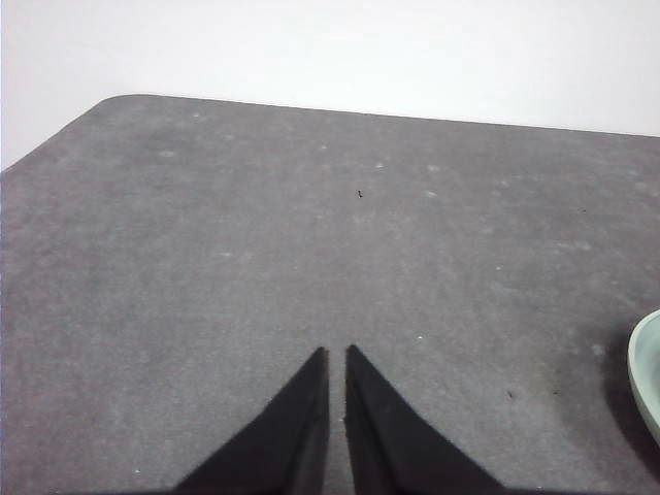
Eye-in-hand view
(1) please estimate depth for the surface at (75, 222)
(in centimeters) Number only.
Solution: 38.5
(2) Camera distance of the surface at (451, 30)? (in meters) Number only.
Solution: 0.662
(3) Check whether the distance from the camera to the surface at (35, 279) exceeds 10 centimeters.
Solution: Yes
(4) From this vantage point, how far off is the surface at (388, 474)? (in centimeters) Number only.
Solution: 7.1
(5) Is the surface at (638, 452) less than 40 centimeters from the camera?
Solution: Yes
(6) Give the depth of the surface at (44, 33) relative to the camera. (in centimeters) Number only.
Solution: 64.3
